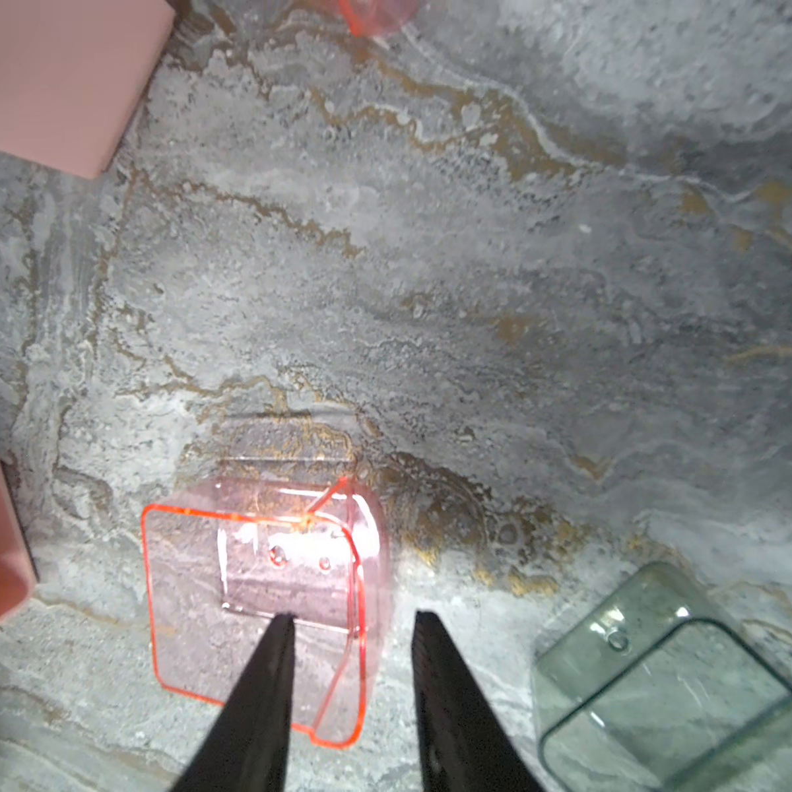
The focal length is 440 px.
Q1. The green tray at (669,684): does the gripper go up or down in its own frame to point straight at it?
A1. down

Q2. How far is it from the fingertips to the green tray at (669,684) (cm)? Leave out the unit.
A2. 8.9

